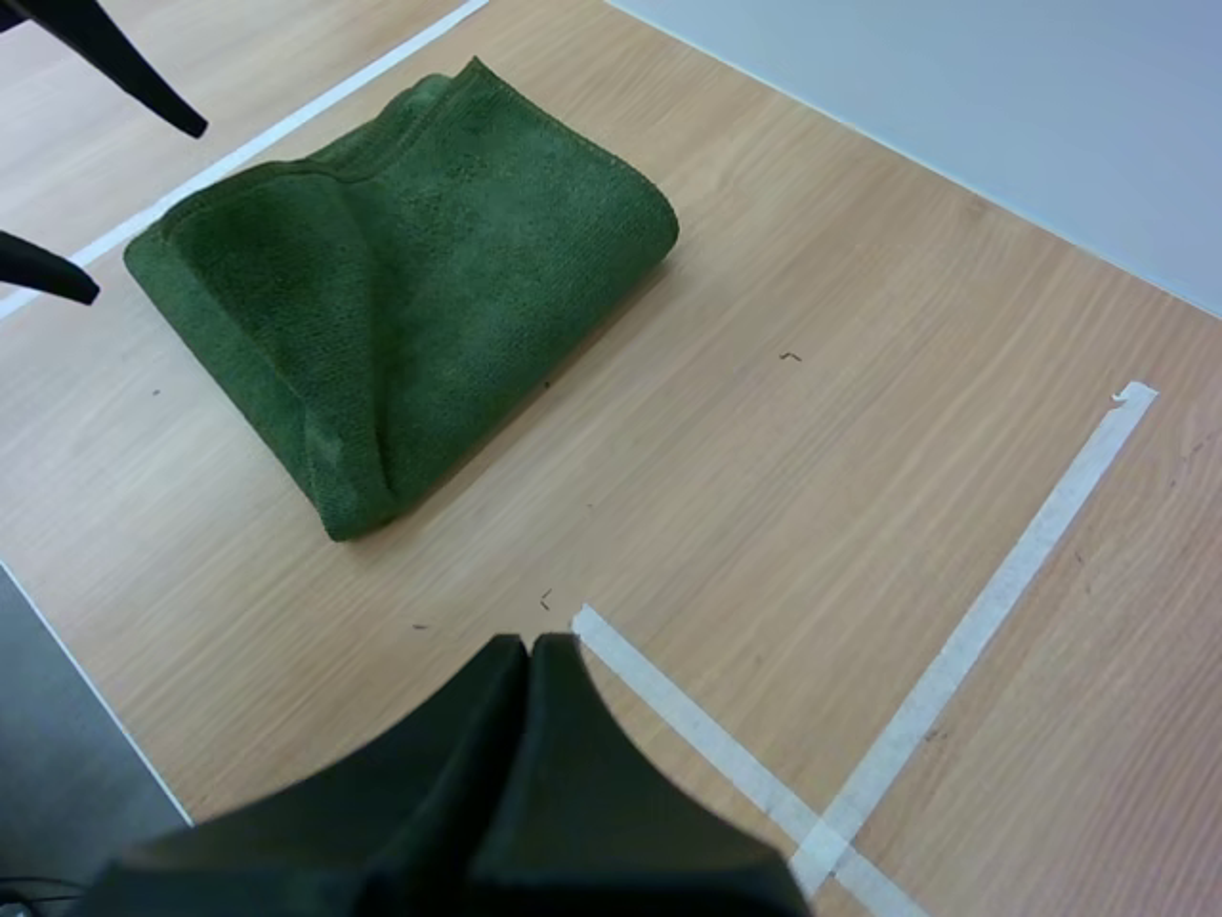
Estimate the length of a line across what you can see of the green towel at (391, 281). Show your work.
Actual size ≈ 19.6 cm
Endpoints: (235, 400), (581, 138)
Size in pixels = √((581 - 235)² + (400 - 138)²) = 434 px
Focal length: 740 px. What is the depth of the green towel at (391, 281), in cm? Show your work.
Distance = focal length × actual size / size in pixels = 740 × 19.6 / 434 = 33.4 cm
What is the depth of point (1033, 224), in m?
0.370
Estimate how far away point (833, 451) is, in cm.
31.6
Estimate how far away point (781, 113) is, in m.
0.415
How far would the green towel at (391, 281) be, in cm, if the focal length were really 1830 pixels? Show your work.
Distance = focal length × actual size / size in pixels = 1830 × 19.6 / 434 = 82.6 cm
